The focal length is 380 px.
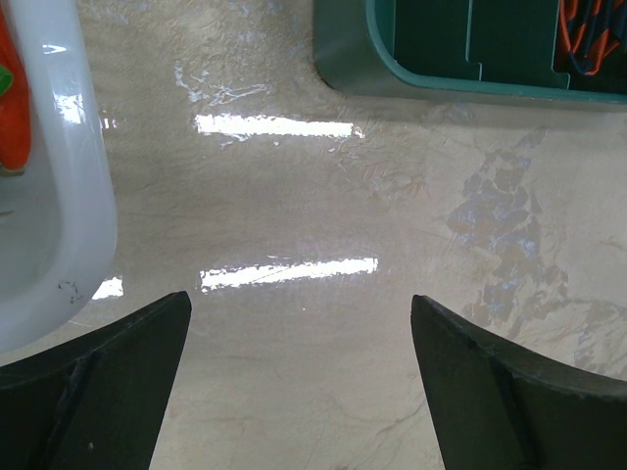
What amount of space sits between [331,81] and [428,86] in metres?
0.080

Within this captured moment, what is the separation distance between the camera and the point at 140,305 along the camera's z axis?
0.216 metres

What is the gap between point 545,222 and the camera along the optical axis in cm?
32.3

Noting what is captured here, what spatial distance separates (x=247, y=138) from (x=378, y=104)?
0.089 meters

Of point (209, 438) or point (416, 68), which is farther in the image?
point (209, 438)

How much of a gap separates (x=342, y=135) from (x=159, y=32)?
0.115m

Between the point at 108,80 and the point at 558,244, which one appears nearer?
the point at 108,80

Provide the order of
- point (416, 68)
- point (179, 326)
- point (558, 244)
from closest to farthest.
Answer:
point (179, 326), point (416, 68), point (558, 244)

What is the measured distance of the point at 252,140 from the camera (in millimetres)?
221

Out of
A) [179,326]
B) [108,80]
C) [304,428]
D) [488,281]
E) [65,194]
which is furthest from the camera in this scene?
[488,281]

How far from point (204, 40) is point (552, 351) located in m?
0.388

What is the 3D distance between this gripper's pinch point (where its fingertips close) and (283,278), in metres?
0.098

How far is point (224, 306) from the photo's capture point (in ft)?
0.769

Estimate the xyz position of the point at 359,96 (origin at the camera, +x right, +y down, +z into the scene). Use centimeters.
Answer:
(2.5, -8.9, 24.0)

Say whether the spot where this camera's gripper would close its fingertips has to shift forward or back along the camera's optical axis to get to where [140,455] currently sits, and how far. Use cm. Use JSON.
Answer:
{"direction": "back", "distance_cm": 4.2}

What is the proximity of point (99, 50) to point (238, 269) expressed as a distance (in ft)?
0.442

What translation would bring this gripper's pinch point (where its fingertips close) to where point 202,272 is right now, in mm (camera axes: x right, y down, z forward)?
(-61, -4, 77)

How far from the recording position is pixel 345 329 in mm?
270

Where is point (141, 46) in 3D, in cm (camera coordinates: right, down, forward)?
(-9.0, -9.7, 19.2)

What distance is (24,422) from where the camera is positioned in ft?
0.211

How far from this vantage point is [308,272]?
0.250 metres

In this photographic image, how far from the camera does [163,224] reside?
0.212 meters

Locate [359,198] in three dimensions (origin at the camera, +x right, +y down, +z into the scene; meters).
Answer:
(0.026, -0.026, 0.254)

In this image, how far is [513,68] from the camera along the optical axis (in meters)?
0.224

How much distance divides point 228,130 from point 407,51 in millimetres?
116

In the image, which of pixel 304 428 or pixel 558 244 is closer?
pixel 304 428

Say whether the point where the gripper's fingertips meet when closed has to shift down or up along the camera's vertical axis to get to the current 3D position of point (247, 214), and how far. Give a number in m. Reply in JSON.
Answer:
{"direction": "up", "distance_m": 0.038}
